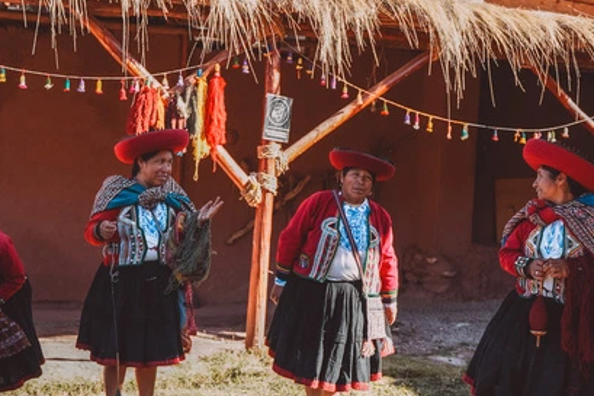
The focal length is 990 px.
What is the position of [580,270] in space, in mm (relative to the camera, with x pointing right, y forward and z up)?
(1345, 4684, -345)

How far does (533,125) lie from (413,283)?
2583mm

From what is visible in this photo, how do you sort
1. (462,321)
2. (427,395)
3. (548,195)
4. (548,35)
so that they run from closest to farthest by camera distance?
(548,195)
(427,395)
(548,35)
(462,321)

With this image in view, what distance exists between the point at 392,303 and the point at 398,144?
6.22 metres

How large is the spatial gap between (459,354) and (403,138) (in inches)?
142

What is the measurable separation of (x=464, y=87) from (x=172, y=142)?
663 centimetres

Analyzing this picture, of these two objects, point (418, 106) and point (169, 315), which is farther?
point (418, 106)

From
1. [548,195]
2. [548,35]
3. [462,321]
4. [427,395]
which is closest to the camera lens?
[548,195]

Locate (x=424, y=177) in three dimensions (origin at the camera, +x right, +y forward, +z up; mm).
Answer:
(1517, 11773, 237)

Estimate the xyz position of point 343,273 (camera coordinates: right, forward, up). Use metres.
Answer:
(0.26, 5.48, -0.42)

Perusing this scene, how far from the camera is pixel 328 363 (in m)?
5.46

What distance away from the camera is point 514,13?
28.7ft

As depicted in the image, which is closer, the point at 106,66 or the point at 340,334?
the point at 340,334

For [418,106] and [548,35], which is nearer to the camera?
[548,35]

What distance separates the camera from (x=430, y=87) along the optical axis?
1156cm

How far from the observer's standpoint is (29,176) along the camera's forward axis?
9.83 meters

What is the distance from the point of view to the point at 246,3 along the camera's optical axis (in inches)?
298

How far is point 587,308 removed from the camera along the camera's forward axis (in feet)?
15.2

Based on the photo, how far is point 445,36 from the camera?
8.21 metres

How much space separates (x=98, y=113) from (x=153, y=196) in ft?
15.9

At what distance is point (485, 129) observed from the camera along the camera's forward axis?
39.5ft

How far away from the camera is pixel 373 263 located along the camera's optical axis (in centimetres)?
556

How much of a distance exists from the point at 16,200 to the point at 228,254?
2325mm
